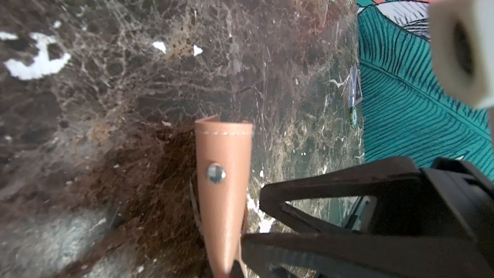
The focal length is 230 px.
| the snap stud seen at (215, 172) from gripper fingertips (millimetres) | 42 |
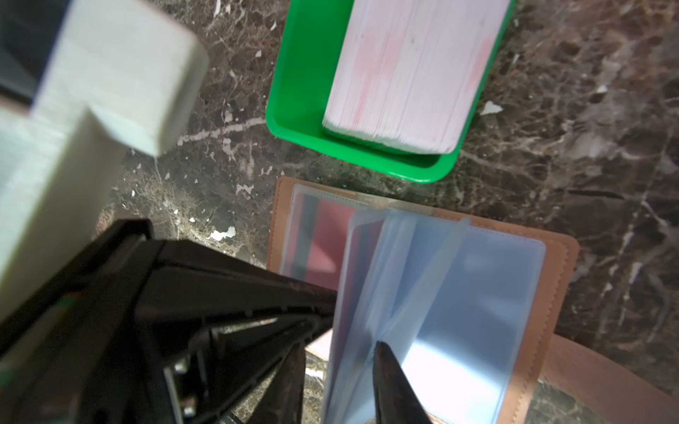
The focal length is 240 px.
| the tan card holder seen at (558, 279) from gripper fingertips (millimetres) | 103 |
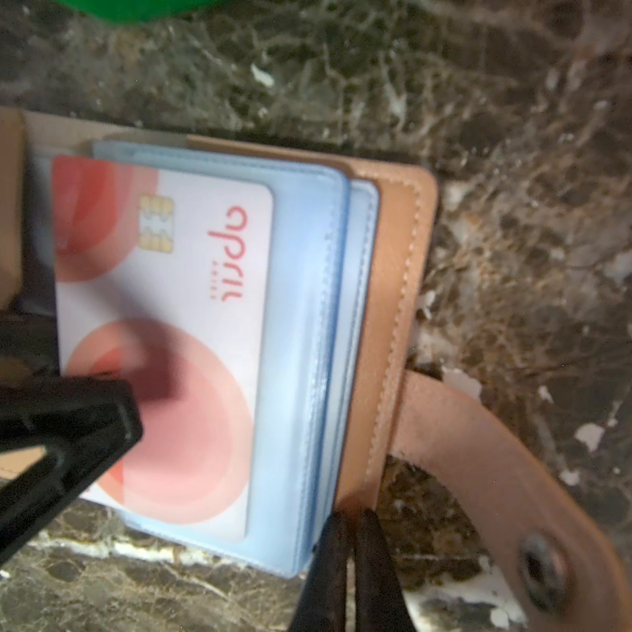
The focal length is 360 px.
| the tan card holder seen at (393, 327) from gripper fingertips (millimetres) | 53 |
